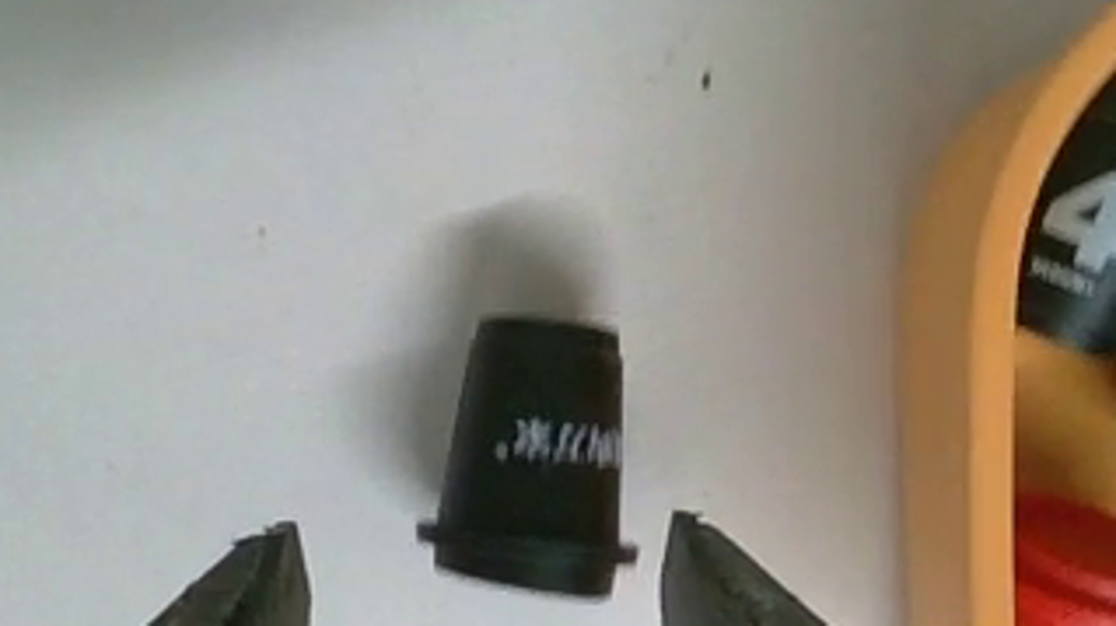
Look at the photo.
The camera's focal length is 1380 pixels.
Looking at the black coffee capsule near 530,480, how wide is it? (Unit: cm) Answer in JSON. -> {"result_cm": 2.7}
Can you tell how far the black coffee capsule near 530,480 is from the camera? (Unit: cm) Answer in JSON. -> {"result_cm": 21.4}
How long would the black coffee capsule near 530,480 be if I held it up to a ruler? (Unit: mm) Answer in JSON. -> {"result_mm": 42}
